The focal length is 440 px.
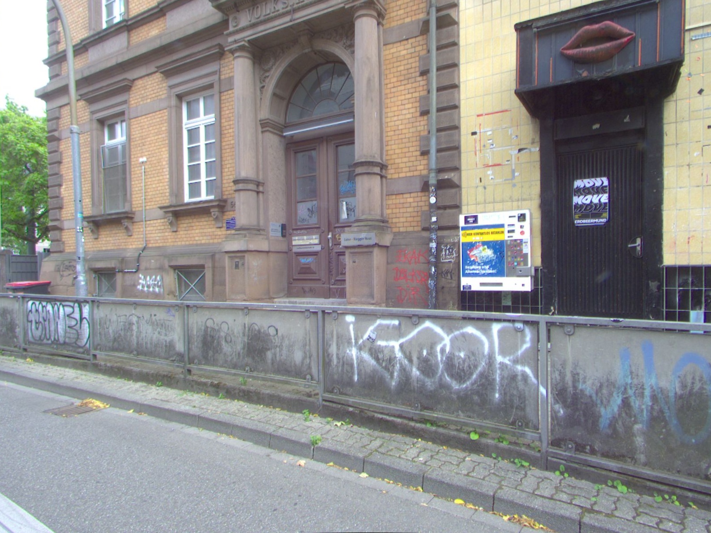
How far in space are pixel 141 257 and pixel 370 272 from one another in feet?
20.1

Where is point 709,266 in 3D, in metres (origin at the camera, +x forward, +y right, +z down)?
(5.06, 4.17, 0.00)

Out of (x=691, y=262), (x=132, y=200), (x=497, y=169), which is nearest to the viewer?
(x=691, y=262)

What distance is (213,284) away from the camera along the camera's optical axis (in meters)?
8.84

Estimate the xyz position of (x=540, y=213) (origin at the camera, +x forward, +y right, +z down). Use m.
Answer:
(5.97, 2.55, -0.70)

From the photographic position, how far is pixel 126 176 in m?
11.0

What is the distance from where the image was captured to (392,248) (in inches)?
272

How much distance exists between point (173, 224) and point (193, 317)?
5099mm

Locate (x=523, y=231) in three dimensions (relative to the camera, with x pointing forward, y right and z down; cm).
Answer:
(562, 218, -44)

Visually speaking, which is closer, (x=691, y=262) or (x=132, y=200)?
(x=691, y=262)

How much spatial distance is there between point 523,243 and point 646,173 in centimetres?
174

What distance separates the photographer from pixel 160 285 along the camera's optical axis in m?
9.69

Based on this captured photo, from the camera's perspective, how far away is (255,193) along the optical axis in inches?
324

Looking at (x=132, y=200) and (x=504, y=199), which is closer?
(x=504, y=199)

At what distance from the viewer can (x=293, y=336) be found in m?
4.44

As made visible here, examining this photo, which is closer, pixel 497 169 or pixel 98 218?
pixel 497 169

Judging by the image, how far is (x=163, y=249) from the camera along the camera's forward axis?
32.3 feet

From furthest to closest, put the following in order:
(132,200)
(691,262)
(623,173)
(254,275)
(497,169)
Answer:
(132,200), (254,275), (497,169), (623,173), (691,262)

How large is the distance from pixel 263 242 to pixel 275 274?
643 mm

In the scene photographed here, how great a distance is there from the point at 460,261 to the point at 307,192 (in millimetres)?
4346

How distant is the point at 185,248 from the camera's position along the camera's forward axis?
9.51 meters

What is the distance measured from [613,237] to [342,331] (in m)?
3.96

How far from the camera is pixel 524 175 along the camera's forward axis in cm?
608
